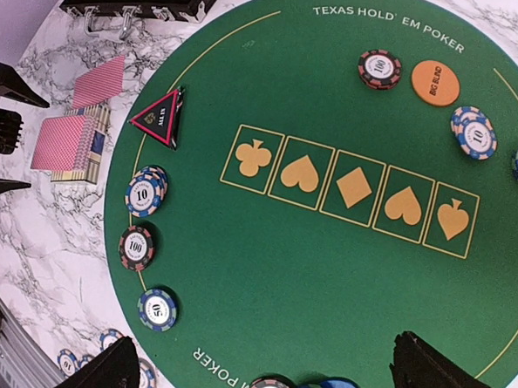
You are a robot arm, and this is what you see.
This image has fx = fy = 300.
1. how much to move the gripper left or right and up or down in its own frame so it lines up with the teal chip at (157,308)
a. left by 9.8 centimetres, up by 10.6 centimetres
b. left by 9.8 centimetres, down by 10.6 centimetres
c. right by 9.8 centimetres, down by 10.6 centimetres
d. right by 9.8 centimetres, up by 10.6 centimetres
b
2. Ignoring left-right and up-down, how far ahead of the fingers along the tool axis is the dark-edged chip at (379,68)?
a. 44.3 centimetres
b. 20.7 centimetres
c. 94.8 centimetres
b
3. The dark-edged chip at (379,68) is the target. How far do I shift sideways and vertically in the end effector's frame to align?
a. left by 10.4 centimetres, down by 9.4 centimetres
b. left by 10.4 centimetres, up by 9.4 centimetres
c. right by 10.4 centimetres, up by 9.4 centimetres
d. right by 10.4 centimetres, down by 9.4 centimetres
c
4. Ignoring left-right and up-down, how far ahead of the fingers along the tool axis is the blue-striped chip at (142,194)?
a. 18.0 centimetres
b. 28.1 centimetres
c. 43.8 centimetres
a
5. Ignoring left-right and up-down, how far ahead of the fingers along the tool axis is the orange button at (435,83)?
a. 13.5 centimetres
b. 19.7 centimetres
b
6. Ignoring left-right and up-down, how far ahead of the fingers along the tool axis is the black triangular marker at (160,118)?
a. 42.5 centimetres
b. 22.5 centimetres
b
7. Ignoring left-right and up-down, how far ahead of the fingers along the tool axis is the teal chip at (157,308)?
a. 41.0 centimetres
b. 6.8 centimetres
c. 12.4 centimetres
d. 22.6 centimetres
c
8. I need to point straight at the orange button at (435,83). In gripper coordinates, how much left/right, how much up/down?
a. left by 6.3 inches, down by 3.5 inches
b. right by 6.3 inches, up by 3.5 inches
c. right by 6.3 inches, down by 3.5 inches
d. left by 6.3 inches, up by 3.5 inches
b
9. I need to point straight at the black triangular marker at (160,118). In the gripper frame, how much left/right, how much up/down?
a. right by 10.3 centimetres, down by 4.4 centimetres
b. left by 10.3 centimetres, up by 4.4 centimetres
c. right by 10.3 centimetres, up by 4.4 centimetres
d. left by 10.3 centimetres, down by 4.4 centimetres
b
